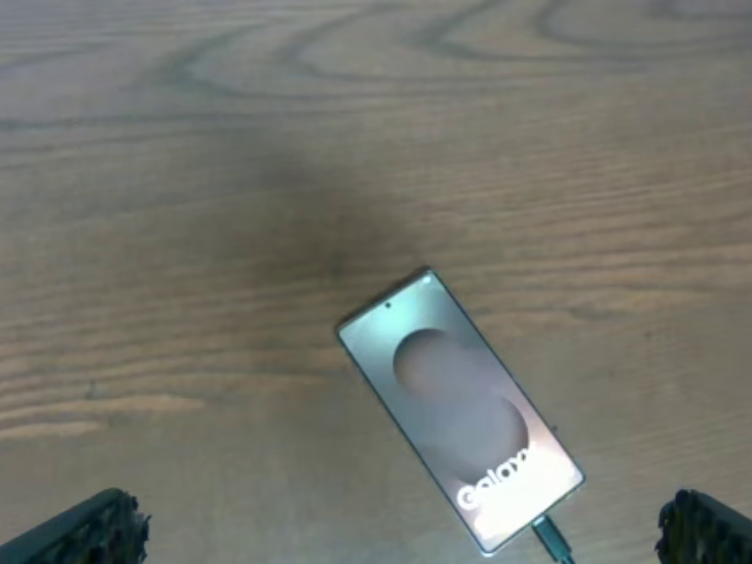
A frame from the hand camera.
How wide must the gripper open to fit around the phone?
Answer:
Around 7.3 centimeters across.
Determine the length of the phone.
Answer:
Around 16.2 centimeters long.
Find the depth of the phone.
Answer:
Maybe 34.3 centimeters.
